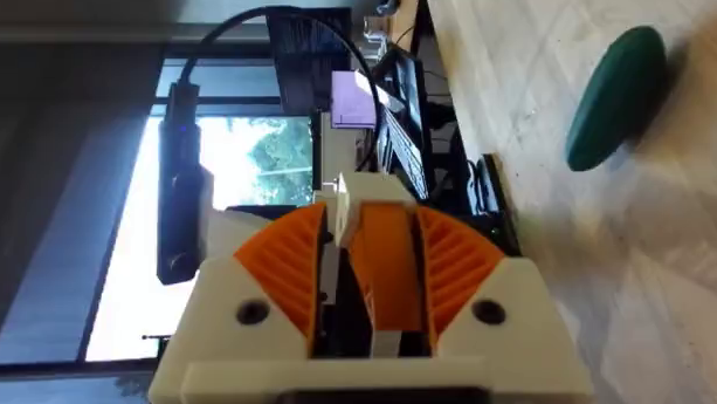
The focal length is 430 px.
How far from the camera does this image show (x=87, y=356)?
90.78 inches

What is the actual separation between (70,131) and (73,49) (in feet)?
2.804

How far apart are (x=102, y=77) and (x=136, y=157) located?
0.847 meters

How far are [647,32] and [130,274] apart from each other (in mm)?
2802

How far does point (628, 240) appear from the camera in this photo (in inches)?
10.38

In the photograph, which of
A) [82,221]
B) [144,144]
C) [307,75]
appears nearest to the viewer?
[307,75]

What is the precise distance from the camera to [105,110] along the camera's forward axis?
3.100 m

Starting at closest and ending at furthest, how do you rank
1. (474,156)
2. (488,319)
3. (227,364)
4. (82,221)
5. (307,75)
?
(227,364) → (488,319) → (474,156) → (307,75) → (82,221)

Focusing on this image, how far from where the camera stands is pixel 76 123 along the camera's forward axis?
118.75 inches

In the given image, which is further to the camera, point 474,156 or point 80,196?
point 80,196

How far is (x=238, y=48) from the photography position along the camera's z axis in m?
3.604

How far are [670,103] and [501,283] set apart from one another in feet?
0.590

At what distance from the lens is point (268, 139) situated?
342.8 centimetres

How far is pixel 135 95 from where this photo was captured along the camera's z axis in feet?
10.484

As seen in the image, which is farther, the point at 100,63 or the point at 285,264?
the point at 100,63

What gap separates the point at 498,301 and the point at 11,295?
3080 mm

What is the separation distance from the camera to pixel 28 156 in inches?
112.31

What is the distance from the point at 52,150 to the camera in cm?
288.8

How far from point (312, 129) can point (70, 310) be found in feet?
6.376

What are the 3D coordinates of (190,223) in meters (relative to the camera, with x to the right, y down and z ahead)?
(-0.133, 0.017, 0.338)

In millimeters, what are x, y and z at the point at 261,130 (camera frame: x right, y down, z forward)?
(-786, -578, 3459)

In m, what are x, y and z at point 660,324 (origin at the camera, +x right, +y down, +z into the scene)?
(0.169, 0.069, 0.239)
